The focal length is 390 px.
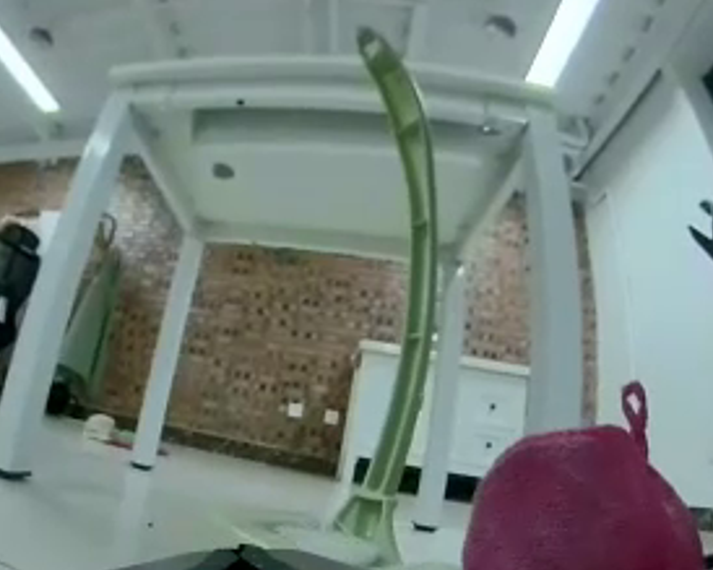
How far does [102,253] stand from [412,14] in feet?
8.481

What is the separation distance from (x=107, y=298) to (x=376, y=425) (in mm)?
1911

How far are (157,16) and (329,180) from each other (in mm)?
2621

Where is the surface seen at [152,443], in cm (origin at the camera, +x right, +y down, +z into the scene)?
(-50.3, 40.0, 84.6)

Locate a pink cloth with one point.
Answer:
(578,519)

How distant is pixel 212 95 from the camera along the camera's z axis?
25.14 inches

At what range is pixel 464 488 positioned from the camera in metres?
2.148

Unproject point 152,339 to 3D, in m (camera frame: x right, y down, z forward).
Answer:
(-1.437, 0.366, 2.527)

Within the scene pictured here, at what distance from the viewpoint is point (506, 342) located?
9.317 ft

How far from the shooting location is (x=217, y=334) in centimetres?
260.1

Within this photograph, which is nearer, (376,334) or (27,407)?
(27,407)

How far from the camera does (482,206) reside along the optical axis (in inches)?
35.35

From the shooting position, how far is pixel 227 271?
2804mm

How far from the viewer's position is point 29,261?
193.8 centimetres

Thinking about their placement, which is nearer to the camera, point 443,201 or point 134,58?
point 443,201

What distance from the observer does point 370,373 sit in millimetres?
2182

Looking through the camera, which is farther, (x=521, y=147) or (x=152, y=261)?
(x=152, y=261)

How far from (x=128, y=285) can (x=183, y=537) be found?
108.82 inches
